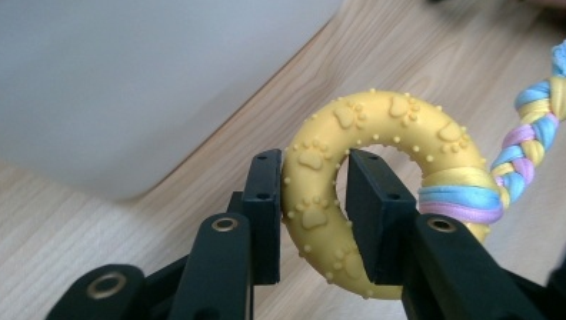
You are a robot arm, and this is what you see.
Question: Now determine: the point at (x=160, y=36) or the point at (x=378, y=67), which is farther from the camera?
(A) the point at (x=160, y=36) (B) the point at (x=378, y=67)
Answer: B

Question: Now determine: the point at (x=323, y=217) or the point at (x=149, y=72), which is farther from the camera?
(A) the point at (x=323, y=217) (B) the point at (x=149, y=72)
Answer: B

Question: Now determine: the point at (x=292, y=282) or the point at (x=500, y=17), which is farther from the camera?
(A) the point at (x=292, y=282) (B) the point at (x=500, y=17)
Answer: B

